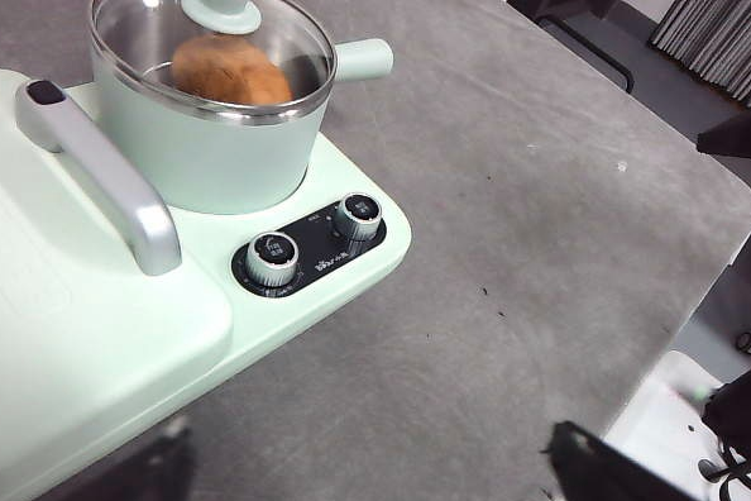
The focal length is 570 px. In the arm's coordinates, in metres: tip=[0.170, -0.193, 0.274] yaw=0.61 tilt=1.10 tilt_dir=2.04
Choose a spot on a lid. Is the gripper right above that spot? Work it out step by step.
Lid: pixel (152, 30)
Going straight down, the gripper lands: below the picture
Offset right in the picture ≈ -0.128 m
Offset up in the picture ≈ 0.333 m
Picture right, in the arm's axes = (cos(yaw), sin(yaw)) = (cos(0.61), sin(0.61)) = (0.820, 0.573)
Picture up, in the arm's axes = (-sin(yaw), cos(yaw)) = (-0.573, 0.820)
Move = offset right · picture right + offset up · picture up = -0.128 · (0.820, 0.573) + 0.333 · (-0.573, 0.820) = (-0.296, 0.200) m
New position = tip + move = (0.170, -0.193) + (-0.296, 0.200) = (-0.126, 0.007) m
Length of the move = √((-0.296)² + 0.200²) = 0.357 m
Lined up (within 0.02 m)? 0.357 ≥ 0.02, so no
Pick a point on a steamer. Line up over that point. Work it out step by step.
Steamer: pixel (207, 152)
Going straight down, the gripper lands: below the picture
Offset right in the picture ≈ -0.075 m
Offset up in the picture ≈ 0.250 m
Picture right, in the arm's axes = (cos(yaw), sin(yaw)) = (cos(0.61), sin(0.61)) = (0.820, 0.573)
Picture up, in the arm's axes = (-sin(yaw), cos(yaw)) = (-0.573, 0.820)
Move = offset right · picture right + offset up · picture up = -0.075 · (0.820, 0.573) + 0.250 · (-0.573, 0.820) = (-0.205, 0.162) m
New position = tip + move = (0.170, -0.193) + (-0.205, 0.162) = (-0.035, -0.031) m
Length of the move = √((-0.205)² + 0.162²) = 0.261 m
Already lined up (within 0.02 m)? 0.261 ≥ 0.02, so no
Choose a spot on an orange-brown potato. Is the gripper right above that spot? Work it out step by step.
Orange-brown potato: pixel (229, 71)
Going straight down, the gripper lands: below the picture
Offset right in the picture ≈ -0.072 m
Offset up in the picture ≈ 0.298 m
Picture right, in the arm's axes = (cos(yaw), sin(yaw)) = (cos(0.61), sin(0.61)) = (0.820, 0.573)
Picture up, in the arm's axes = (-sin(yaw), cos(yaw)) = (-0.573, 0.820)
Move = offset right · picture right + offset up · picture up = -0.072 · (0.820, 0.573) + 0.298 · (-0.573, 0.820) = (-0.230, 0.203) m
New position = tip + move = (0.170, -0.193) + (-0.230, 0.203) = (-0.060, 0.010) m
Length of the move = √((-0.230)² + 0.203²) = 0.307 m
Lined up (within 0.02 m)? 0.307 ≥ 0.02, so no
